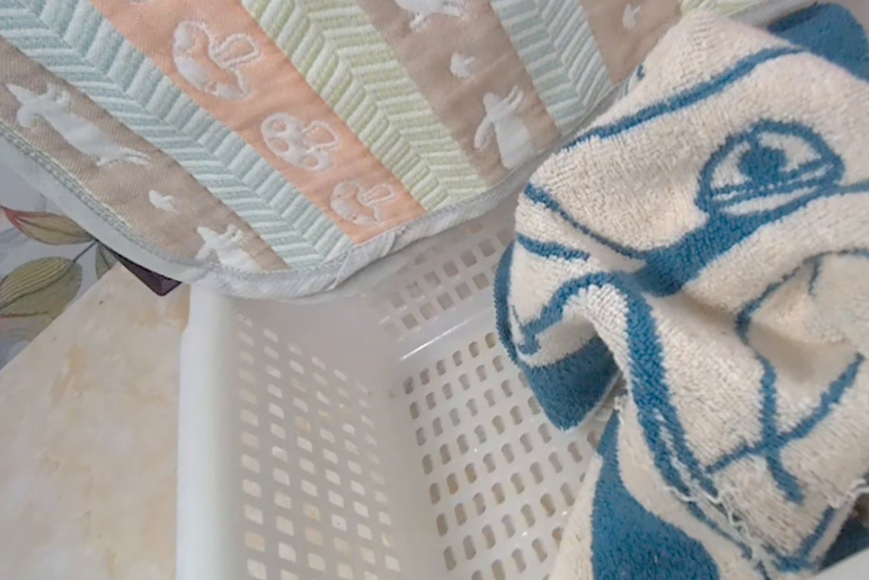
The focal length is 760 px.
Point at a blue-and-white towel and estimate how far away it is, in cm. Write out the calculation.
Pixel: (748, 258)
Opposite edges: (609, 110), (835, 537)
Size in pixels = sqrt((835 - 609)^2 + (537 - 110)^2) = 483 px
True size ≈ 13.1 cm
Depth = focal length * true size / size in pixels = 760 * 13.1 / 483 = 20.6 cm
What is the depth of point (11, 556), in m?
0.439
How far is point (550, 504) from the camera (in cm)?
32.5
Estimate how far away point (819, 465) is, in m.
0.194
